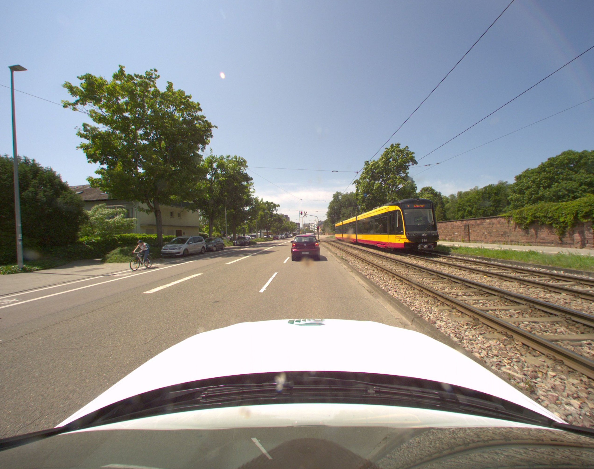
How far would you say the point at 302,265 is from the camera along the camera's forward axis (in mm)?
10716

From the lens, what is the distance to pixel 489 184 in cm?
7508

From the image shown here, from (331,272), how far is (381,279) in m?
2.08

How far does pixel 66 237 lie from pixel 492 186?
102 meters

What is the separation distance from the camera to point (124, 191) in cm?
1779

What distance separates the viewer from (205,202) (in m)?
28.9

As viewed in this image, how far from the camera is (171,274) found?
9339mm

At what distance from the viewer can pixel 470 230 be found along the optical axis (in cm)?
1966

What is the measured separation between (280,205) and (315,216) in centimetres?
2540

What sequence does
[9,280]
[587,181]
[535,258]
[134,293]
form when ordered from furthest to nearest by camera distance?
1. [587,181]
2. [9,280]
3. [535,258]
4. [134,293]

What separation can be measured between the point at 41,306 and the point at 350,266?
30.3 ft

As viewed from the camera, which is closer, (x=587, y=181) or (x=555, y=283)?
(x=555, y=283)

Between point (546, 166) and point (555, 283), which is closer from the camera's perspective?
point (555, 283)

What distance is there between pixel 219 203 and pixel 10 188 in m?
18.6

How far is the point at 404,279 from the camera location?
7023mm

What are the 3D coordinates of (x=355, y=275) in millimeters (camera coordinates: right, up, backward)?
(2057, -1424, -7906)

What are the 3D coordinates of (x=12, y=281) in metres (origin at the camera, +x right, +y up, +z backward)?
(-11.65, -1.91, -9.65)

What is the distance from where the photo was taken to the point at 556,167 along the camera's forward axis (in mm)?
50301

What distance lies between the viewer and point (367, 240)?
21.4m

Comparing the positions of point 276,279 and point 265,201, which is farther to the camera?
point 265,201

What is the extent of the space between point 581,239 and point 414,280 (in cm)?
1263

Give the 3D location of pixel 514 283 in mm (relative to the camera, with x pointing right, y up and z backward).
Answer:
(6071, -1335, -6188)

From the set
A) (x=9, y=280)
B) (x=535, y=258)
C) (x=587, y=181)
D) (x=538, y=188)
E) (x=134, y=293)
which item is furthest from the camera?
(x=538, y=188)
